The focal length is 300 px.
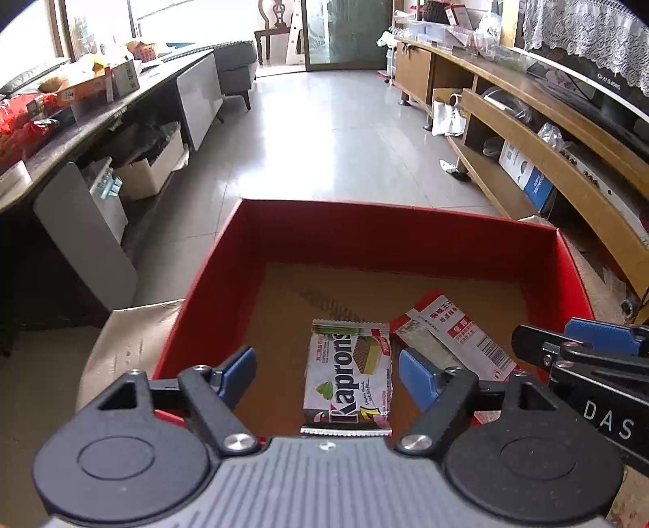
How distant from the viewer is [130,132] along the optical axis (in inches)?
22.61

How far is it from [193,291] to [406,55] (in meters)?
1.391

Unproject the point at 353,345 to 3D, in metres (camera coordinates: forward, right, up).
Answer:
(0.202, 0.017, -0.042)

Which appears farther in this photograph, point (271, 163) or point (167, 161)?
point (271, 163)

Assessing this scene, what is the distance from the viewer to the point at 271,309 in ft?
0.792

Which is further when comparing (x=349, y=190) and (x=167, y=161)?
(x=349, y=190)

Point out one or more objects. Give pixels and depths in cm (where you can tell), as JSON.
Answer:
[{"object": "red-and-white packet", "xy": [450, 337], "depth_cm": 20.7}, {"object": "dark cluttered table", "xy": [81, 114]}, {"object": "red box", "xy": [385, 211], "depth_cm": 22.0}, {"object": "long wooden cabinet", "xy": [548, 163], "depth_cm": 40.8}]

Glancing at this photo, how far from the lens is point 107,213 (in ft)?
1.457

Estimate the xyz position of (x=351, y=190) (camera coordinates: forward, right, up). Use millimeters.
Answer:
(807, 64, 257)

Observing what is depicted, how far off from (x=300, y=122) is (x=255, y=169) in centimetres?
43.8

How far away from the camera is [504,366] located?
18.9cm

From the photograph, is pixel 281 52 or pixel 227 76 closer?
pixel 227 76

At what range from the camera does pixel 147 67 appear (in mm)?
841

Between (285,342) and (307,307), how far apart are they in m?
0.035

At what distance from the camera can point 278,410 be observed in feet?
0.625

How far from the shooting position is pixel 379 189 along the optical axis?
0.809m

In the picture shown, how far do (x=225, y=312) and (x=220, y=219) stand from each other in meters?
0.600

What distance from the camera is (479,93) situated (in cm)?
61.4
